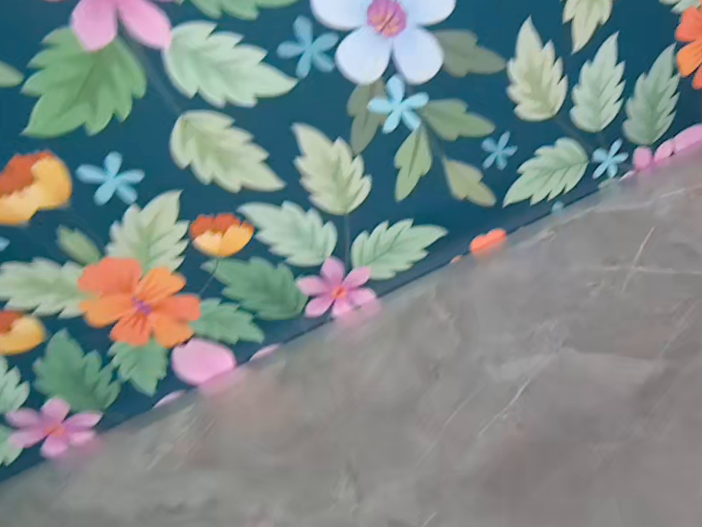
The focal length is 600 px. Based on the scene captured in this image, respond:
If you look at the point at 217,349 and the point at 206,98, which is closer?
the point at 206,98

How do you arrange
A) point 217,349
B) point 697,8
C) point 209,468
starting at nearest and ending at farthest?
point 697,8
point 209,468
point 217,349

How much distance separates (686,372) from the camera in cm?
34.3

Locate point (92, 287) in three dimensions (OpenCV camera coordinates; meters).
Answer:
(-0.173, 0.020, 0.519)

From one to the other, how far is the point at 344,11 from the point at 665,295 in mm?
275

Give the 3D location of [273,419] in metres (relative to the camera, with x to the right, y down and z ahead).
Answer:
(-0.053, 0.112, 0.495)

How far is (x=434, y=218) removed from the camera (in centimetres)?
50.4

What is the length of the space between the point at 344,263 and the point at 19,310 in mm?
221

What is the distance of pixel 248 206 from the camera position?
49.0 centimetres

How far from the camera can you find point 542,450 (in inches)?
14.19

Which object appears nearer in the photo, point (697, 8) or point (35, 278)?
point (697, 8)

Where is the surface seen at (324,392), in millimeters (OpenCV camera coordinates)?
(-16, 93, 488)

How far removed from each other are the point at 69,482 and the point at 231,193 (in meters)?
0.254

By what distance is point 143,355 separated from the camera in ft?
1.842

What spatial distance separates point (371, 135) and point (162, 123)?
129mm

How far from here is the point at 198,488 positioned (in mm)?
485

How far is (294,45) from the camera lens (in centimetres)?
42.5

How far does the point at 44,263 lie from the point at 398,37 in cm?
28.2

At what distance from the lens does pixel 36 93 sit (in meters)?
0.437

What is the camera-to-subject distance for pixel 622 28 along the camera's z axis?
1.370 ft

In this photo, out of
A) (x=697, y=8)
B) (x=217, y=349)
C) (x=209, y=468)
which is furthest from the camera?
(x=217, y=349)

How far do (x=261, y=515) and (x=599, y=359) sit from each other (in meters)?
0.254

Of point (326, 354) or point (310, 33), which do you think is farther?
point (326, 354)
